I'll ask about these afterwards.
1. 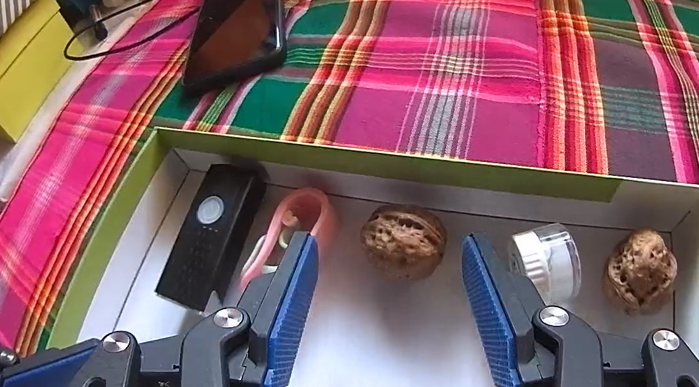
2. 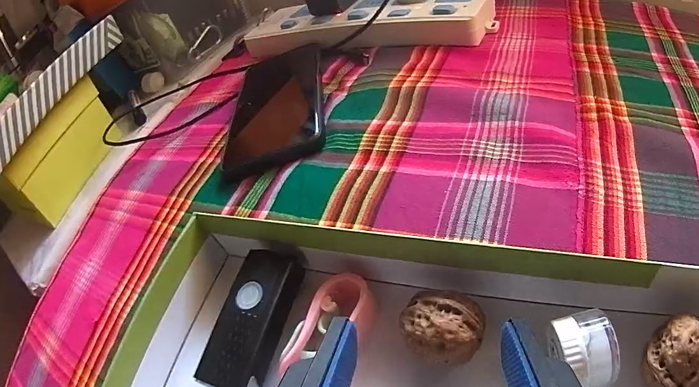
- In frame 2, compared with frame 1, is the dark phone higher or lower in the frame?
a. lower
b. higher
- a
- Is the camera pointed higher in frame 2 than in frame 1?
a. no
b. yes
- b
